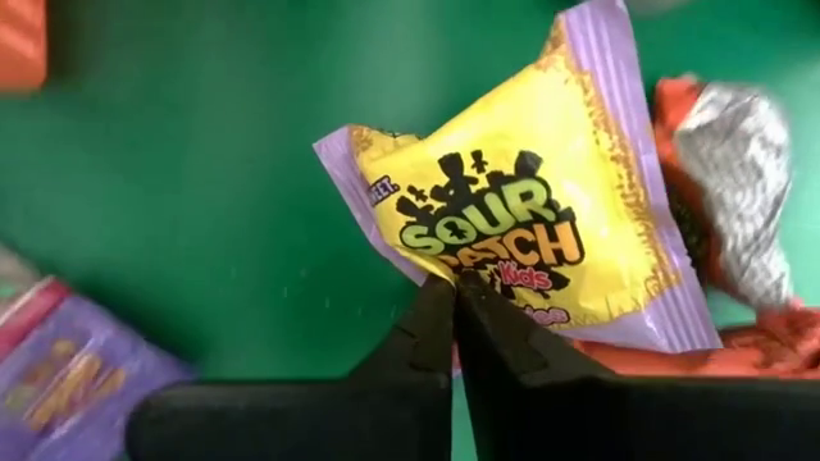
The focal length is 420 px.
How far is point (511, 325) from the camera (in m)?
0.075
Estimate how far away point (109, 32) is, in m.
0.090
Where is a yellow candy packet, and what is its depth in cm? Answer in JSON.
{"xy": [519, 199], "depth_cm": 8.5}
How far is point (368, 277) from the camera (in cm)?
10.5
